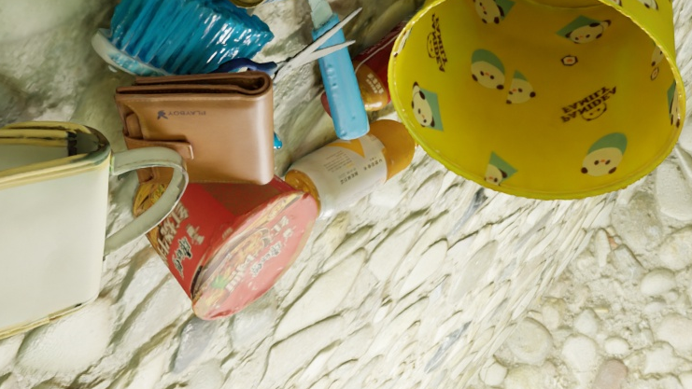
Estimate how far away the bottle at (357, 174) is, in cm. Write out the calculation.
Endpoints: (293, 187), (402, 124)
True size ≈ 13.7 cm
Apparent size = sqrt((402 - 293)^2 + (187 - 124)^2) = 126 px
Focal length ≈ 860 px
Distance from the camera = focal length * true size / apparent size = 860 * 13.7 / 126 = 93.5 cm
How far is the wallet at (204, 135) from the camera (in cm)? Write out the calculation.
Endpoints: (121, 126), (274, 126)
True size ≈ 11.0 cm
Apparent size = 274 - 121 = 153 px
Distance from the camera = focal length * true size / apparent size = 860 * 11.0 / 153 = 61.8 cm
